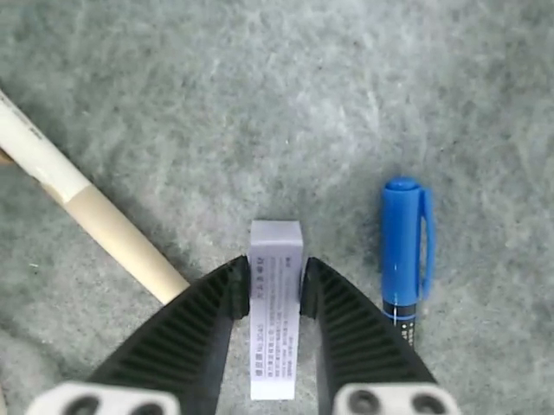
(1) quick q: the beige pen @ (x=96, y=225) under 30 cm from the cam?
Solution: Yes
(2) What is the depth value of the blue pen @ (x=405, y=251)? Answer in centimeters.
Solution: ~12.4 cm
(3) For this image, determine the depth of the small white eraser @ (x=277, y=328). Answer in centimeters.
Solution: ~12.5 cm
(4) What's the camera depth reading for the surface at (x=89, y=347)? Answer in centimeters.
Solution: ~14.1 cm
